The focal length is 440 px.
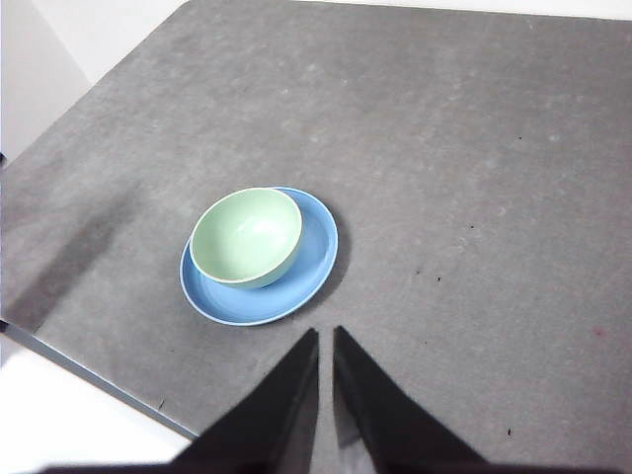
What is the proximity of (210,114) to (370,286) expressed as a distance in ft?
1.440

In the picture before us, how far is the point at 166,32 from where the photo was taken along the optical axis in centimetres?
95.3

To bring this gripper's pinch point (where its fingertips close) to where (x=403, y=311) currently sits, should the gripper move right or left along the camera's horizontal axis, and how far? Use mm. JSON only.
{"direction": "right", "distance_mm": 85}

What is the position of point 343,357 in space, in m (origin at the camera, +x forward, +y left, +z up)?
(0.101, -0.004, -0.028)

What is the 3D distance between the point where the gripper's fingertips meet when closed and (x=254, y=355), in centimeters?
39.1

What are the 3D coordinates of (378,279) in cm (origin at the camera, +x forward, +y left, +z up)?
(51.2, -6.3, -5.1)

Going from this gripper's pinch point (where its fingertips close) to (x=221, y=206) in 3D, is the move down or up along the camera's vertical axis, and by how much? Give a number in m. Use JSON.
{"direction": "up", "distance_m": 0.066}

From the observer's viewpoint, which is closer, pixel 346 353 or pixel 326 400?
pixel 346 353

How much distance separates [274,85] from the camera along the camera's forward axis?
2.521 feet

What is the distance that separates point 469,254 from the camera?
507 mm

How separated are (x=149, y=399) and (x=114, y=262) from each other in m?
0.213

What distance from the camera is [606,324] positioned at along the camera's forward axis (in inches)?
17.13

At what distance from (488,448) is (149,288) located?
42.8cm

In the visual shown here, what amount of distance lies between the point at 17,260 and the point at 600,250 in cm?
76.3

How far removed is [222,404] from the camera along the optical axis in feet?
1.536

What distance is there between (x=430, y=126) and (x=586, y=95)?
211 millimetres

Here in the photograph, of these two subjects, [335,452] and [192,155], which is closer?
[335,452]

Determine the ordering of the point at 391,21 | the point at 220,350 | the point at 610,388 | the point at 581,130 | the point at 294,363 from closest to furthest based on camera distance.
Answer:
the point at 294,363 < the point at 610,388 < the point at 220,350 < the point at 581,130 < the point at 391,21

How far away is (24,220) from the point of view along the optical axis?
698 millimetres

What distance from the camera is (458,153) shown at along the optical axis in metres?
0.598

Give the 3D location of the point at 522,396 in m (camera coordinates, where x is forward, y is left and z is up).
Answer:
(0.414, -0.184, -0.149)

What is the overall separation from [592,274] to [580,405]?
0.457 ft

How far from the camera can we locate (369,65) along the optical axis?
0.746m

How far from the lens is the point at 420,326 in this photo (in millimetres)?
471

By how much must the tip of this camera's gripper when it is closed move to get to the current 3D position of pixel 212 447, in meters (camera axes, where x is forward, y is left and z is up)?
(-0.054, 0.018, -0.003)

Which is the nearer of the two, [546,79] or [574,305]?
[574,305]

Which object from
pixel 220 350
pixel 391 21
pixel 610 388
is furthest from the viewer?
pixel 391 21
